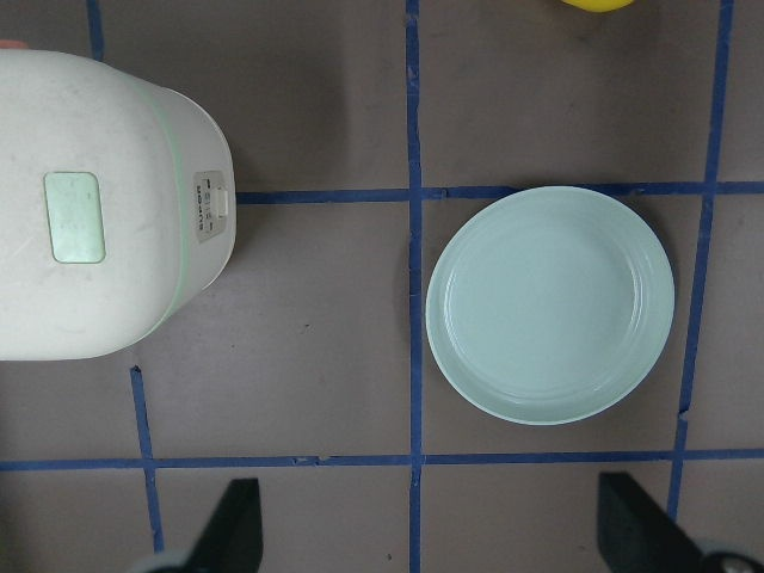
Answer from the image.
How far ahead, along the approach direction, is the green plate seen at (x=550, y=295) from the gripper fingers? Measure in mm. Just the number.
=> 303
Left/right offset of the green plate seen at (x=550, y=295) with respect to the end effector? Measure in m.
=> right 0.125
